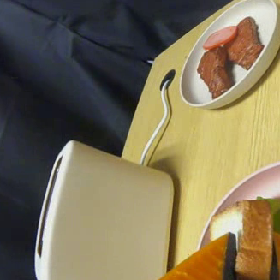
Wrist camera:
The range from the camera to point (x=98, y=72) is 105 centimeters.
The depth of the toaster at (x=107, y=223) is 31 centimeters.
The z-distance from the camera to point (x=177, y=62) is 62 centimeters.
